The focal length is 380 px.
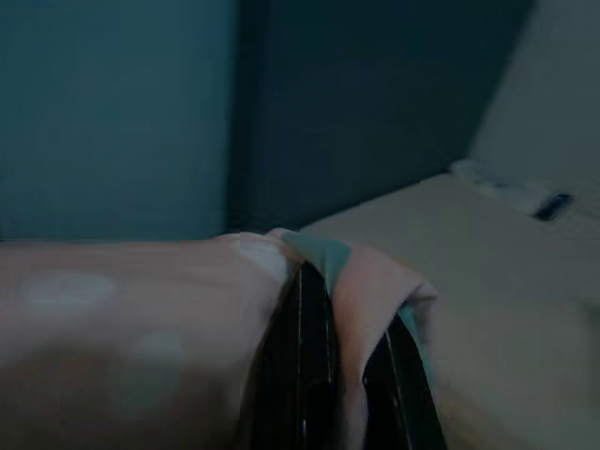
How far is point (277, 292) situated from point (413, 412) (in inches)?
1.66

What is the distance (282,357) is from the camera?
0.071 m

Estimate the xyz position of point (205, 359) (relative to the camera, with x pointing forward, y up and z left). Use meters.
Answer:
(0.076, -0.027, 0.020)

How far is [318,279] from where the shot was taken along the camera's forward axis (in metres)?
0.089

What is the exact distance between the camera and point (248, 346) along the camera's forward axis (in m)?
0.081

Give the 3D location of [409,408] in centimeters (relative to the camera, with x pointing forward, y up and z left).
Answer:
(6.2, -3.0, -1.7)

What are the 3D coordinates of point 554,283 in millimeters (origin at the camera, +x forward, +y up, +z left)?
(785, -122, -517)

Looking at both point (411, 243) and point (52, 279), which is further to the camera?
point (411, 243)

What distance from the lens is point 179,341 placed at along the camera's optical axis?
7.7 cm

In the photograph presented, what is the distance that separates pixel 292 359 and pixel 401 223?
827 millimetres

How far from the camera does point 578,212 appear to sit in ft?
3.368

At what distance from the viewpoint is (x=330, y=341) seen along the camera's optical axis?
73 millimetres

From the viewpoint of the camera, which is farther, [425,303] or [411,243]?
[411,243]

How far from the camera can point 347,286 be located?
0.084 metres

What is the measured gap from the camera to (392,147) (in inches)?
35.72

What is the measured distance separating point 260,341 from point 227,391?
12 millimetres

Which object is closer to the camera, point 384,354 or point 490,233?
point 384,354

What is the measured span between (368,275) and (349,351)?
19 millimetres

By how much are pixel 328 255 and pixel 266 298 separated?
1.9 centimetres

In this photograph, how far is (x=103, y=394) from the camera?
0.241 ft
